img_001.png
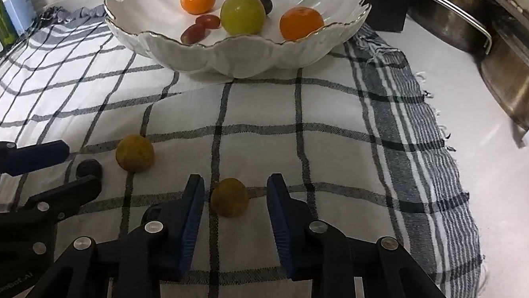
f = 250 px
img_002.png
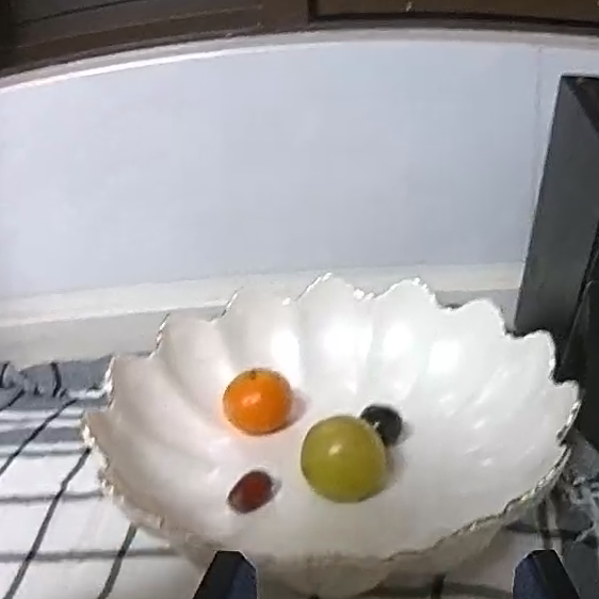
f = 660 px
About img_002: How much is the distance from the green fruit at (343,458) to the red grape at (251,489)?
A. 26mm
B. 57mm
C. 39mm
B

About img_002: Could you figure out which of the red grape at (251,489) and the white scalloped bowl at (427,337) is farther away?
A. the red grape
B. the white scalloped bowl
B

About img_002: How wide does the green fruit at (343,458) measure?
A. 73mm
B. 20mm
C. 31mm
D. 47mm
D

